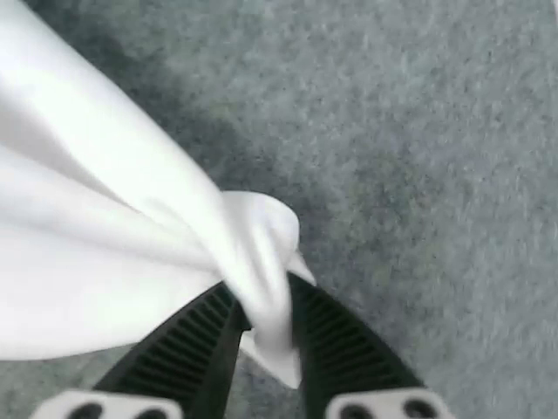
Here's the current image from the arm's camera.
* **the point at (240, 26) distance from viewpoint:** 165 mm
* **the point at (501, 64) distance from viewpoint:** 219 mm
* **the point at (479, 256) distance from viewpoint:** 239 mm
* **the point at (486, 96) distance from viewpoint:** 219 mm
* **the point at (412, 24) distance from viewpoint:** 194 mm
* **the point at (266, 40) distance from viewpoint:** 170 mm
